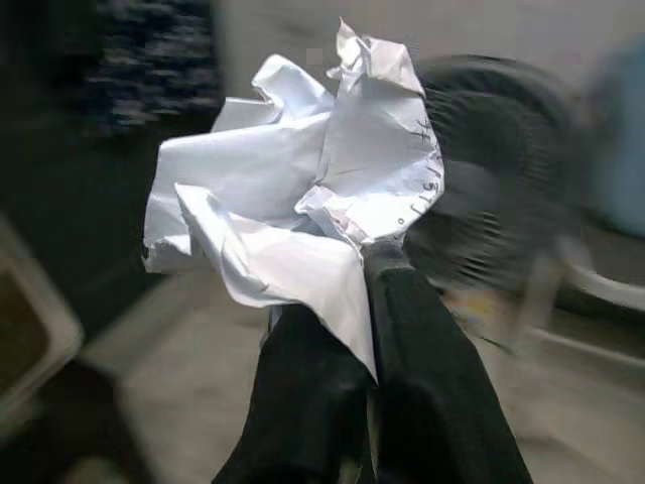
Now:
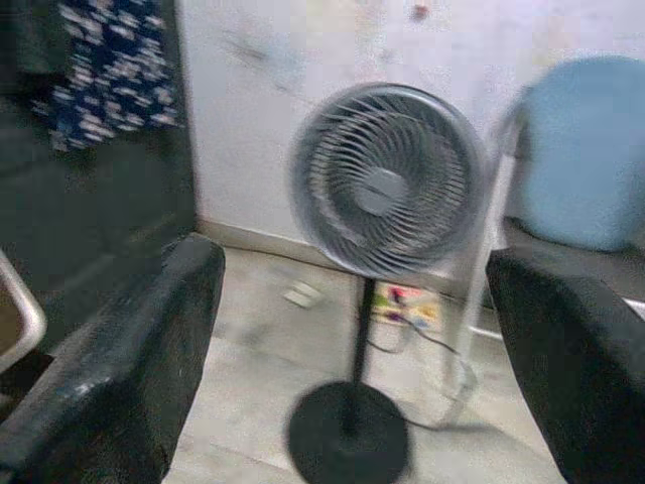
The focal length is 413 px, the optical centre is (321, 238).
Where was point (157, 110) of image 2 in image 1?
[200, 92]
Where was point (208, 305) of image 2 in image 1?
on the gripper
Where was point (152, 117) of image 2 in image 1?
[195, 100]
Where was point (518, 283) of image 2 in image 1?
on the gripper
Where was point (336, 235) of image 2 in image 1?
hidden
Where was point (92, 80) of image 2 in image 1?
[130, 62]
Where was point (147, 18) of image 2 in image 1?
out of view
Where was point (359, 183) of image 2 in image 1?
hidden
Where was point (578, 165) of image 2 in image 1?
out of view
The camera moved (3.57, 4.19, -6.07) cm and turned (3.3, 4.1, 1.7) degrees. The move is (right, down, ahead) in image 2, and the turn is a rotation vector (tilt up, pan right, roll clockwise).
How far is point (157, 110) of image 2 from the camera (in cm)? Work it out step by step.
Same point in image 1: (200, 92)
Lens distortion: small
Without the rotation = (200, 92) rotated by (-3.3, -4.1, -1.7) degrees = (166, 119)
Shift in x = 166 − 157 = 9 px, too small to triangulate
Depth by eye ≈ 114.8 cm
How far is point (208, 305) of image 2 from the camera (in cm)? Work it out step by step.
Same point in image 1: it moves with the camera, so can't triangulate
Depth by eye ≈ 8.7 cm
